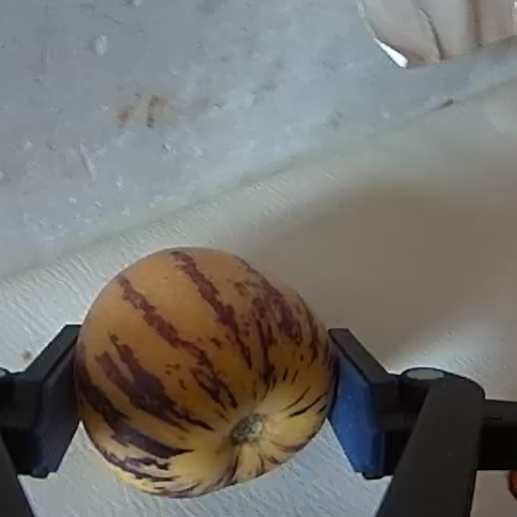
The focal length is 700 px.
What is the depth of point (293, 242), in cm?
20.8
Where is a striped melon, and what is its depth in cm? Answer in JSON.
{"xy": [204, 370], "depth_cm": 11.1}
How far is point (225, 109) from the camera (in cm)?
20.9
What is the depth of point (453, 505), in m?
0.065
